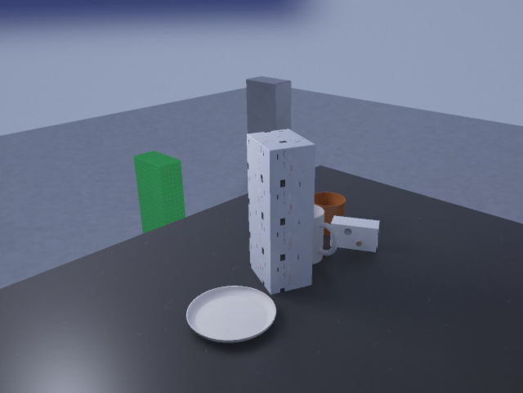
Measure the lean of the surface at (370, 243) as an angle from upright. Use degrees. 0
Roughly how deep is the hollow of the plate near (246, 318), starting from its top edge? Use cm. 1
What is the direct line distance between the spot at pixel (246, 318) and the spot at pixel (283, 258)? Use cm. 11
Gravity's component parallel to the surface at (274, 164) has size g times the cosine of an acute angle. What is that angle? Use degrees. 0
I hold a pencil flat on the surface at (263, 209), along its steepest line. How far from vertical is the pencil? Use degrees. 0
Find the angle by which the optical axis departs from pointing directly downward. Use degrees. 67
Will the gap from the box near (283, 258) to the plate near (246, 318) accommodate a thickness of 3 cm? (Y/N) N.
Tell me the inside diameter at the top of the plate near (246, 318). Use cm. 13
